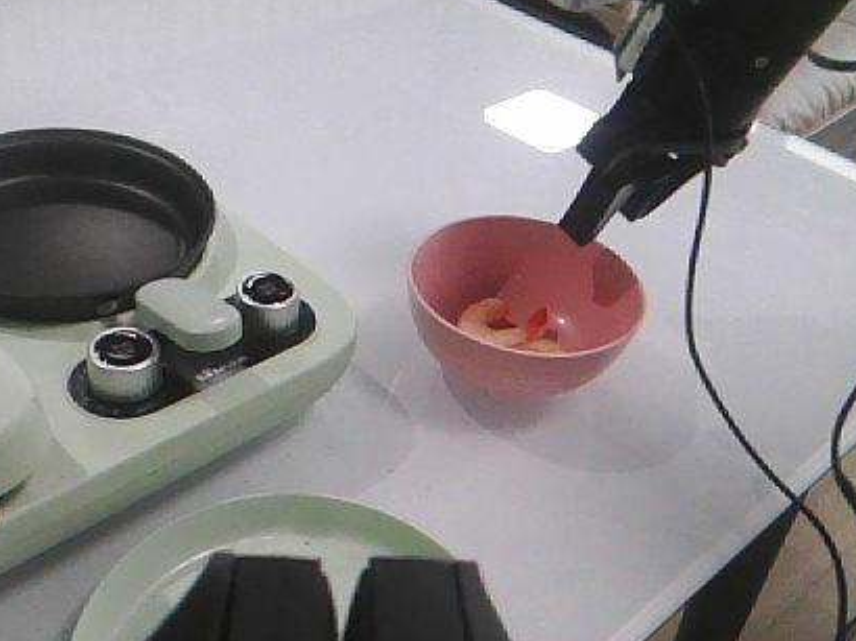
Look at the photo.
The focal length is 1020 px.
Checking the pink bowl at column 522, row 262 against the green plate at column 341, row 533, the one with less depth is the green plate.
Side to side, the width of the pink bowl at column 522, row 262 is about 13.4 centimeters.
